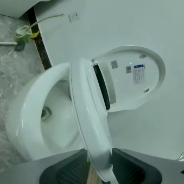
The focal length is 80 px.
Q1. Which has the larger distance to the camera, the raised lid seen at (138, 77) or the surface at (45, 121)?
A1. raised lid seen at (138, 77)

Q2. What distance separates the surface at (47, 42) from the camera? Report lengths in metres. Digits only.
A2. 0.690

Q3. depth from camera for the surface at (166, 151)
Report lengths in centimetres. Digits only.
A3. 80.2

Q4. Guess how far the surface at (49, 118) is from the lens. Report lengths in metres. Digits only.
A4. 0.463

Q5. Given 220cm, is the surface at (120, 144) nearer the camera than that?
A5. Yes.

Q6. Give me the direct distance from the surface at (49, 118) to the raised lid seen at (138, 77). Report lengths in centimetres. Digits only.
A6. 66.2

